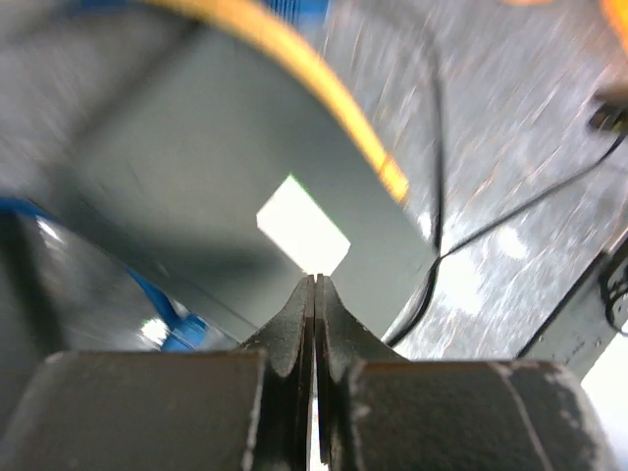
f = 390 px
The distance from the camera to the surface at (407,276) is 20.0 cm.
Of the surface at (496,340) and the surface at (225,53), the one in front from the camera's view is the surface at (225,53).
The camera's distance to the surface at (452,158) comes out to 24.1 cm.
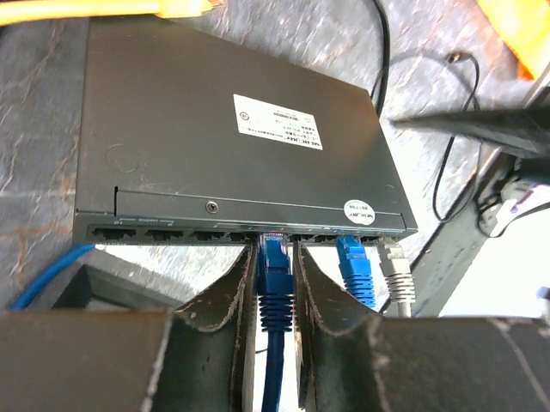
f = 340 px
The distance from the camera to the surface at (203,196) is 11.9 cm.
Of the surface at (105,255) and the surface at (448,152), the one in front from the camera's view is the surface at (105,255).
The camera's distance to the surface at (223,293) comes out to 8.9 cm.
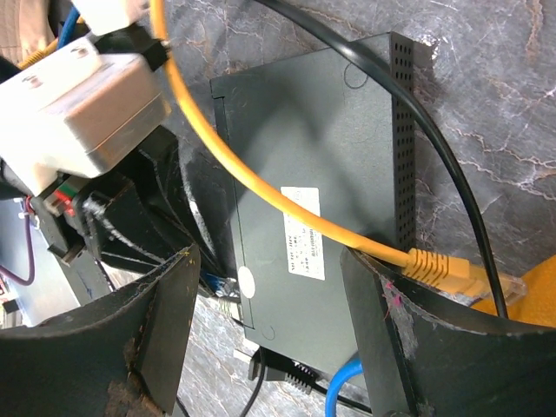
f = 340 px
The distance from the camera to the surface at (249,395) is 27.3 cm.
Of the surface at (473,368) and the surface at (295,294), the one in front from the camera's view is the surface at (473,368).
The camera's distance to the surface at (549,276) comes out to 12.0 cm.
